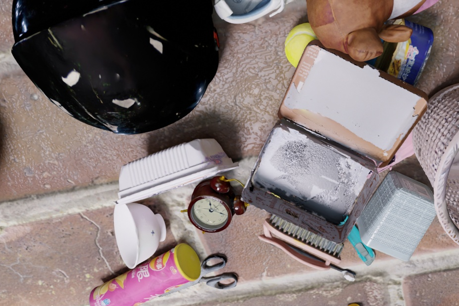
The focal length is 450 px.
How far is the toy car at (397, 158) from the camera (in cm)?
72.4
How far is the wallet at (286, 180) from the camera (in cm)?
75.7
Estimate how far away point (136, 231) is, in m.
0.76
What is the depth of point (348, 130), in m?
0.60
